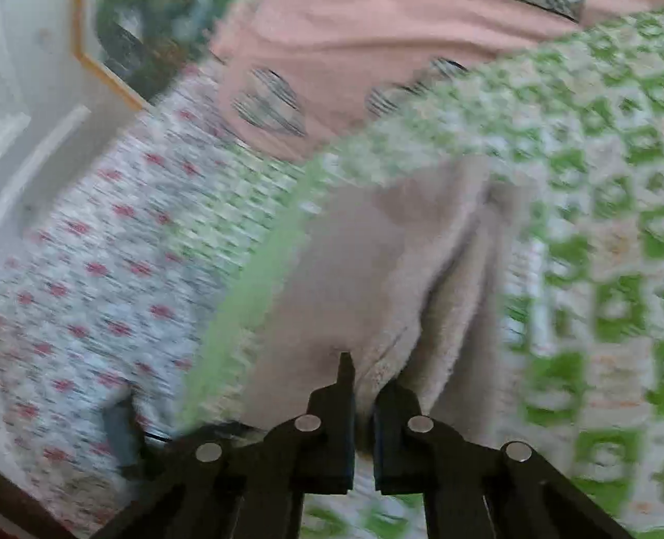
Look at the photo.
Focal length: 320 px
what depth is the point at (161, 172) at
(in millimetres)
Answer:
658 millimetres
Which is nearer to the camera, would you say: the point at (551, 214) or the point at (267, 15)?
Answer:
the point at (551, 214)
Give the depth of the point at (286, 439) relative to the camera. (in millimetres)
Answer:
74 millimetres
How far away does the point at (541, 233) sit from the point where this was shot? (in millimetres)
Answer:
206 millimetres
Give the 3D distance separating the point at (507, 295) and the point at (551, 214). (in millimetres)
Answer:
81 millimetres
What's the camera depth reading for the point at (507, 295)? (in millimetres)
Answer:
195 millimetres
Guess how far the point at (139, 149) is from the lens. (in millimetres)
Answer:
625 millimetres
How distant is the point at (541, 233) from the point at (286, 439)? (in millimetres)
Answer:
229 millimetres
